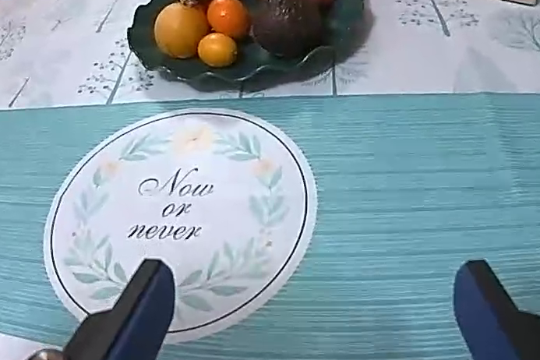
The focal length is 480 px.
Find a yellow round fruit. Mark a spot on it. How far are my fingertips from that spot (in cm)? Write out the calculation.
Where the fingertips would meet: at (317, 270), depth ≈ 12.9 cm
Yellow round fruit: at (179, 26), depth ≈ 41.8 cm
Forward = object depth − fingertip depth = 41.8 − 12.9 = 28.9 cm
Right of the fingertips ≈ -12.5 cm
Down from the fingertips ≈ -14.0 cm
Straight-line distance = √(forward² + right² + down²) = √(28.9² + (-12.5)² + (-14.0)²) = 34.5 cm
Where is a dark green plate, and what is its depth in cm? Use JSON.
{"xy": [344, 19], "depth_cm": 45.2}
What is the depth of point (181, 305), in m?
0.270
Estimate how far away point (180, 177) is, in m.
0.343
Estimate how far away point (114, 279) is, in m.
0.284
